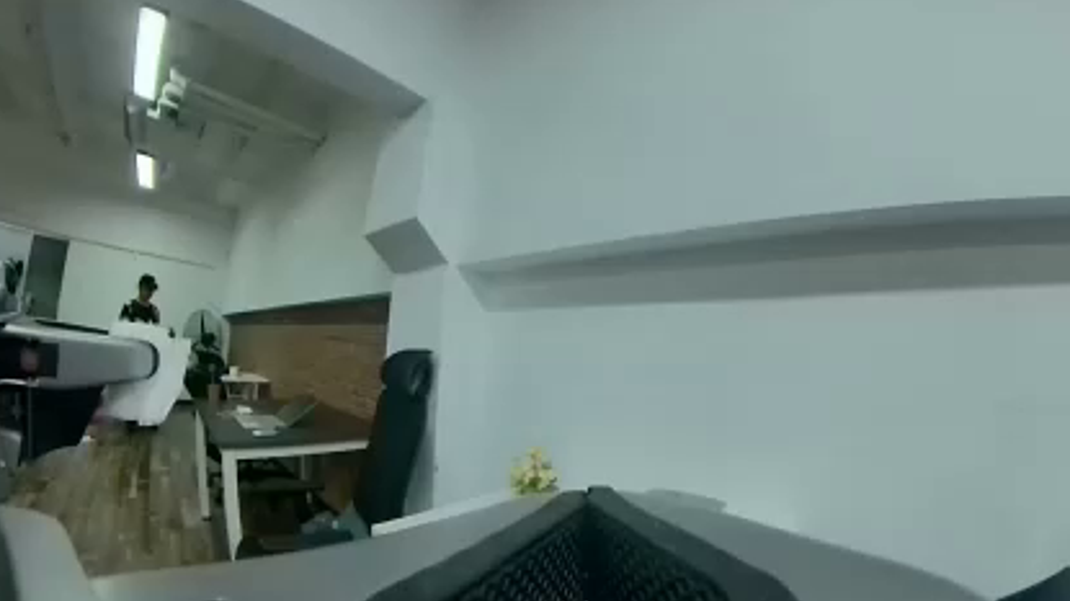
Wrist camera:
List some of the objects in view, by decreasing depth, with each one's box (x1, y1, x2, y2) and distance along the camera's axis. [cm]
laptop: [235, 400, 317, 433]; 154.9 cm
black office chair: [235, 348, 433, 560]; 112.9 cm
yellow flower: [511, 449, 559, 495]; 104.3 cm

